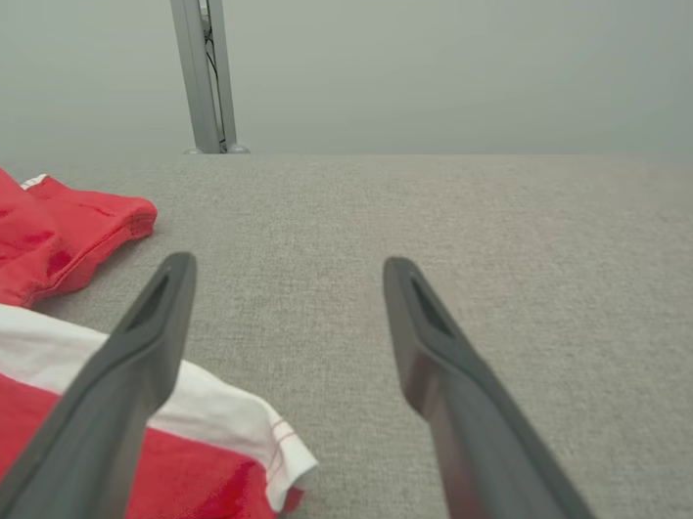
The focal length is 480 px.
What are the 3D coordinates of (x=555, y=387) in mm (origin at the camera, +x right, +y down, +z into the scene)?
(88, 54, 214)

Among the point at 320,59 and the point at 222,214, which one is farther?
the point at 320,59

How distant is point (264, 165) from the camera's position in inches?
15.83

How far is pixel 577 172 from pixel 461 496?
14.76 inches

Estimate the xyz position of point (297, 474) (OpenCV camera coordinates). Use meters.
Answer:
(-0.014, 0.062, 0.139)

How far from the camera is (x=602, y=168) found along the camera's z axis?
1.311 feet

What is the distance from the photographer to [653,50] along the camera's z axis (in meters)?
0.636

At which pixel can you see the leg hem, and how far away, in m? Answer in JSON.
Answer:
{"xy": [268, 463], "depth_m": 0.152}

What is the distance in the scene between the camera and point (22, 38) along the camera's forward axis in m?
0.621

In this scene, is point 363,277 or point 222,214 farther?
point 222,214

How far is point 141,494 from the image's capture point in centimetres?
15.1

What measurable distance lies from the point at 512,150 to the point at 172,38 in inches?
19.98

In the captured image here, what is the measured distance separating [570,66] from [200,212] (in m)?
0.561

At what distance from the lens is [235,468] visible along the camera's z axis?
0.510ft

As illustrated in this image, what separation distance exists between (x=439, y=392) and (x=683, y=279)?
10.28 inches

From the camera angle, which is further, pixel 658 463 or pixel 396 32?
pixel 396 32

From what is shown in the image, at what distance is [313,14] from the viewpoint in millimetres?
623

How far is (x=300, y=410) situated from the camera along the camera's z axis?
0.197 meters
